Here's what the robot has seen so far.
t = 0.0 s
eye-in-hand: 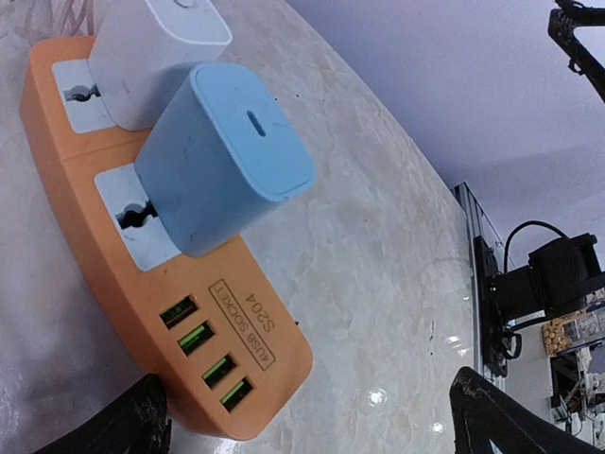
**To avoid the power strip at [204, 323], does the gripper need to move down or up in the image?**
Down.

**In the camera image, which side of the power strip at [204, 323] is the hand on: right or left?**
Right.

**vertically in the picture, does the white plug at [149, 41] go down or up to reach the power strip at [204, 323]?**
Down.

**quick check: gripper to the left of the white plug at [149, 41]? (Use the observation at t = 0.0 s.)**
No.

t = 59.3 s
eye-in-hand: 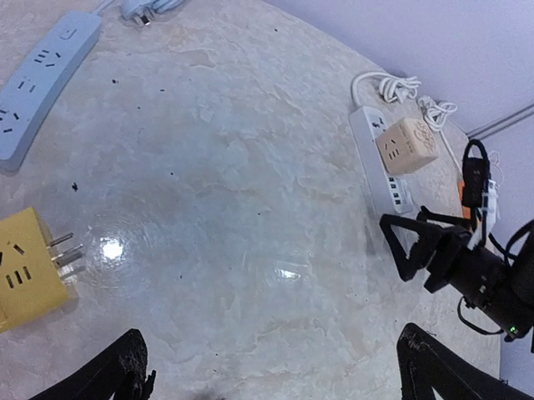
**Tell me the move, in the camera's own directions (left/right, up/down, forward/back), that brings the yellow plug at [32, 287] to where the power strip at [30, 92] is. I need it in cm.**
Left 6.2 cm; up 13.6 cm; forward 5.1 cm.

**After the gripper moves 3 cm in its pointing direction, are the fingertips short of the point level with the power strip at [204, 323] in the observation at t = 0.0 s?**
No.

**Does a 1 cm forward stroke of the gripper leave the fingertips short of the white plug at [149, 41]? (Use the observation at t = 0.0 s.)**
Yes.

